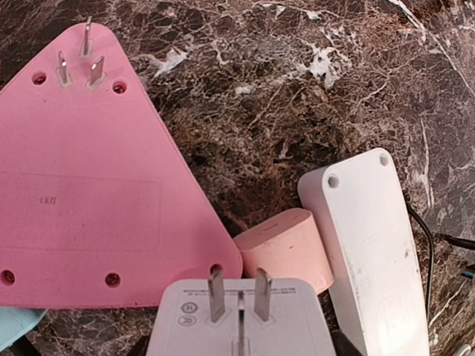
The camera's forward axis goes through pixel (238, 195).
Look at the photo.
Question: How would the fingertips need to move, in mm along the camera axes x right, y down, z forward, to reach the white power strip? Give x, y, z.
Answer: (66, -19, 47)

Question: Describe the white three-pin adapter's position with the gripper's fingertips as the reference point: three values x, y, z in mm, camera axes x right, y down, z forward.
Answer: (-1, -18, -21)

